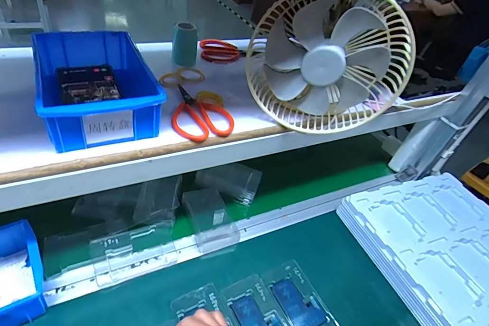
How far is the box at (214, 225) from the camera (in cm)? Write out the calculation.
Opposite edges: (201, 188), (221, 250)
Physical span ≈ 12.3 cm
Span in pixels = √((221 − 201)² + (250 − 188)²) = 65 px
Focal length ≈ 300 px
Depth = focal length × physical span / span in pixels = 300 × 12.3 / 65 = 56.8 cm
